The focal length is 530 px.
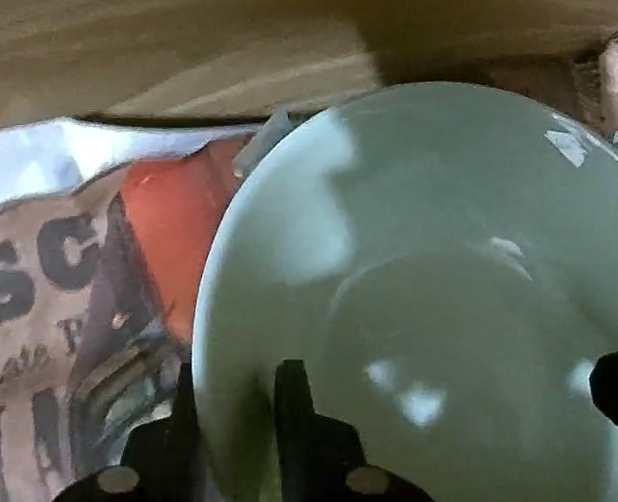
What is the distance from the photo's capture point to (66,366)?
0.14m

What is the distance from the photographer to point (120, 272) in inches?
6.33

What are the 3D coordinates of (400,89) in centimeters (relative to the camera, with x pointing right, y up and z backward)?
(2.5, 4.3, -13.7)

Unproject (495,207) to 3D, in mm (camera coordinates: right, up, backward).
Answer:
(58, 13, -156)

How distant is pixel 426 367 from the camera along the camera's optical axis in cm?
15.3

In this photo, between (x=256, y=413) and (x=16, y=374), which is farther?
(x=16, y=374)

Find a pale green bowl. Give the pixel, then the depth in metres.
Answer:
(454, 307), 0.159 metres

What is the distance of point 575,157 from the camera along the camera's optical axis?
14.3cm

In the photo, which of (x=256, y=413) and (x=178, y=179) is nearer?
(x=256, y=413)

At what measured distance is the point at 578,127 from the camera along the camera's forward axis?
14.2 cm

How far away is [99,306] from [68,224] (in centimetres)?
3.2

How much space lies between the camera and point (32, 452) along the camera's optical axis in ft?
0.43

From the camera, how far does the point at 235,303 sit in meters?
0.11

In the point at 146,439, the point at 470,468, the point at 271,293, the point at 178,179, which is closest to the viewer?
the point at 146,439

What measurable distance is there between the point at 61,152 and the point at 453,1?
0.13m

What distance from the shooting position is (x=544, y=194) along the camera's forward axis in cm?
15.2

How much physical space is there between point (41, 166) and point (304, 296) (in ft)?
0.28

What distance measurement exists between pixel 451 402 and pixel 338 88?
0.349 ft
